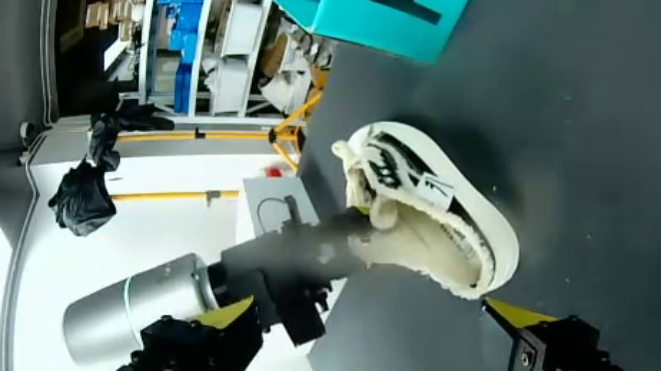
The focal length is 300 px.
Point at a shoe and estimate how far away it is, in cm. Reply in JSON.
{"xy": [477, 235], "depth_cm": 23.5}
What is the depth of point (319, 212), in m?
0.608
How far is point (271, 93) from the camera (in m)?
2.345
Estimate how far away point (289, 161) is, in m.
2.213
